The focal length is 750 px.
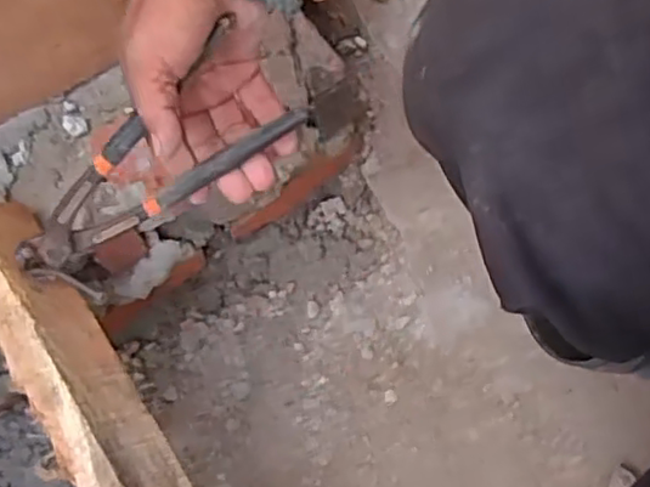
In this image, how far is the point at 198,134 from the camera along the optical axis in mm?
510

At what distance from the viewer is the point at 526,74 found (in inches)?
11.52

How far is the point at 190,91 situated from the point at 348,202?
11.55 inches

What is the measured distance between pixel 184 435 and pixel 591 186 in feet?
1.550

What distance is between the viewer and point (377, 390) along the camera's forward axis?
0.678 m

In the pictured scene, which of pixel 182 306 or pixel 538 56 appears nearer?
pixel 538 56

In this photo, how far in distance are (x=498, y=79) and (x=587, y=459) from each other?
0.440 metres

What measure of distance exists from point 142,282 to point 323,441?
21.2 cm

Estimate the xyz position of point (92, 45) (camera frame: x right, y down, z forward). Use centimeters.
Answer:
(-17.7, -15.0, 60.3)

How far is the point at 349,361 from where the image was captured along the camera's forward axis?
2.268ft

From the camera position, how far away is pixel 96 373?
51.5 cm

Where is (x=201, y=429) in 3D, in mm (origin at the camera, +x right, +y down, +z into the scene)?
(-110, 169, 671)

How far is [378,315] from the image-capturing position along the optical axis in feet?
2.326

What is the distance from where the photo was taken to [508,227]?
1.054ft

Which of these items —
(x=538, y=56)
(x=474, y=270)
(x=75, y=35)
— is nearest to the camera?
(x=538, y=56)

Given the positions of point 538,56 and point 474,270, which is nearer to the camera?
point 538,56

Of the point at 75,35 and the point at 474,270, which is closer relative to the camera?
the point at 75,35

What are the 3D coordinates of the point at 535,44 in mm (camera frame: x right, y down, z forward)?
(81, -75, 291)

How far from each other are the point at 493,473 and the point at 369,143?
338mm

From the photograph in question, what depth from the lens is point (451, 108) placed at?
31.0 cm

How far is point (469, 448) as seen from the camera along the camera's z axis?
64.7 cm

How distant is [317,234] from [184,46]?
1.104 ft

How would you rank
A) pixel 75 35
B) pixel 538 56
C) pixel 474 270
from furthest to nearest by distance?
pixel 474 270 > pixel 75 35 > pixel 538 56
